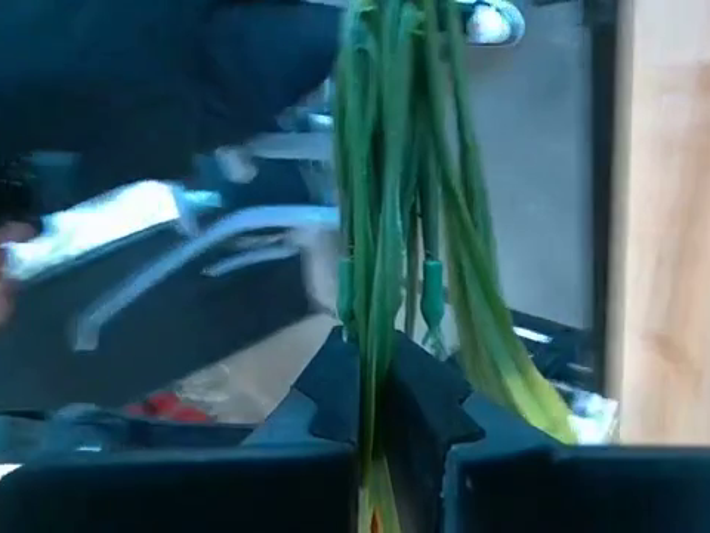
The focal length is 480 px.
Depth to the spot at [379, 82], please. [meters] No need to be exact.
About 0.09 m.
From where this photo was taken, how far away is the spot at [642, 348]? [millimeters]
About 344 mm.
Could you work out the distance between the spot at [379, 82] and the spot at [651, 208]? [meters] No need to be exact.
About 0.27 m.
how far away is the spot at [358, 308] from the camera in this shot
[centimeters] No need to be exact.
About 10 cm.
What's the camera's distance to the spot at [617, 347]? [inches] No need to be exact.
About 14 in.
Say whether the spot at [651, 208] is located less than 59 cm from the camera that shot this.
Yes.
